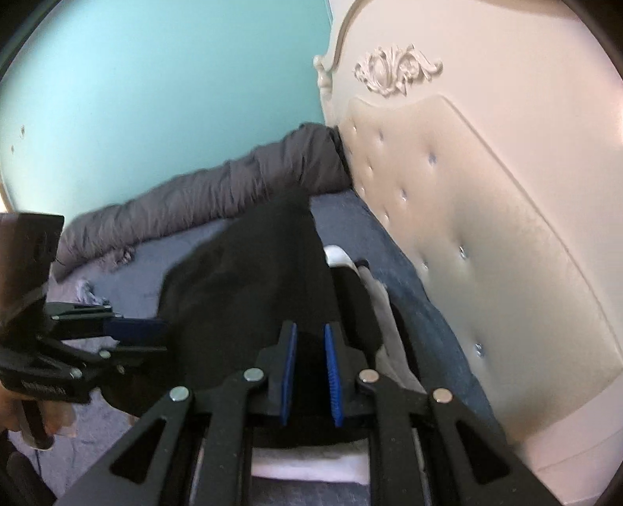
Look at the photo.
Input: Checking: how far is the spot at pixel (183, 92) from my camera right now, in inches?
Output: roughly 30.7 inches
Input: The spot at pixel (134, 218) and the spot at pixel (441, 285): which one is nearer to the camera?
Output: the spot at pixel (441, 285)
Input: What's the camera's distance to the spot at pixel (169, 197), in inches?
Output: roughly 34.9 inches
Input: Which one is more distant from the lens: the spot at pixel (135, 166) or the spot at pixel (433, 79)?
Output: the spot at pixel (135, 166)
Input: Depth estimate for the spot at pixel (112, 231), please. Give it in inches.
Output: roughly 33.9 inches
